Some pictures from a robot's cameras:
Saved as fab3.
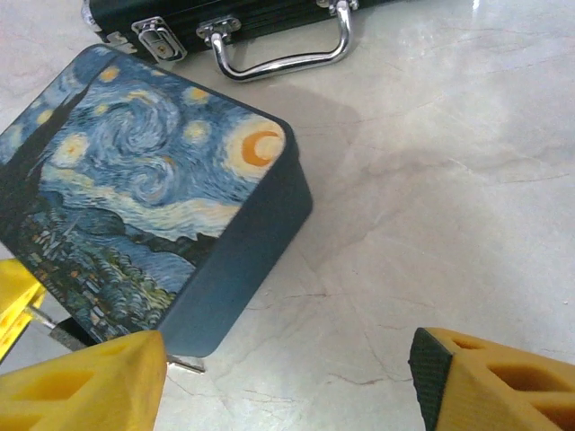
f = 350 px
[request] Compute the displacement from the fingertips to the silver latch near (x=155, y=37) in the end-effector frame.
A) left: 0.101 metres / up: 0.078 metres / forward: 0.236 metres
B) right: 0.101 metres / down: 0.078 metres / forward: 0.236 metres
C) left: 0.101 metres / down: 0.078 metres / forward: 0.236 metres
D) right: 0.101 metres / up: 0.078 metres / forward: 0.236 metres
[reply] A) left: 0.101 metres / up: 0.078 metres / forward: 0.236 metres
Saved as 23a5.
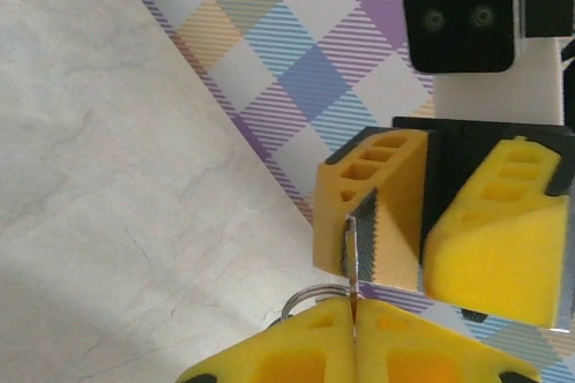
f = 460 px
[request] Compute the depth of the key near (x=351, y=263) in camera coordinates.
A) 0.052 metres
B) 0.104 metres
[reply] B) 0.104 metres
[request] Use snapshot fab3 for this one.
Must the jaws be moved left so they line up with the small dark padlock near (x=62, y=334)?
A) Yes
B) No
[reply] A) Yes
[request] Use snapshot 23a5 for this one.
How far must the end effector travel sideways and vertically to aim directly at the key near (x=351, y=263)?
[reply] Left: 0.001 metres / up: 0.004 metres.
